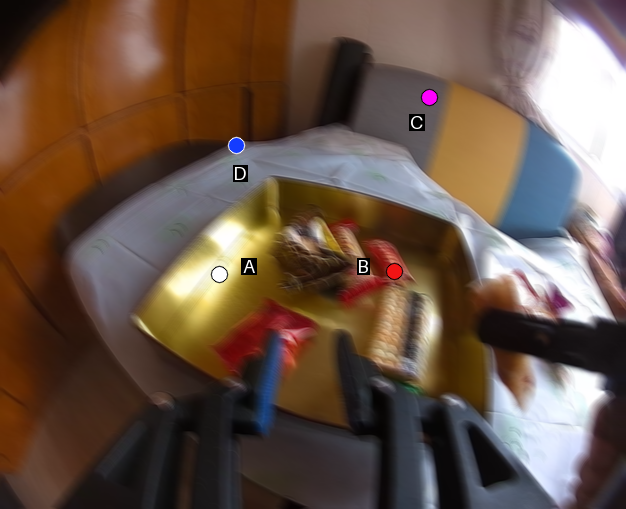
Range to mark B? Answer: The camera is 24.6 cm from mark B.
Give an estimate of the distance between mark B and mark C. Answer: Estimated: 92.6 cm.
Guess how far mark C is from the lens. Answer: Around 68.4 cm.
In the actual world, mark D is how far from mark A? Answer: Close to 49.5 cm.
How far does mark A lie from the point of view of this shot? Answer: I'd say 25.3 cm.
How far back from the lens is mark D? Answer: 58.2 cm from the camera.
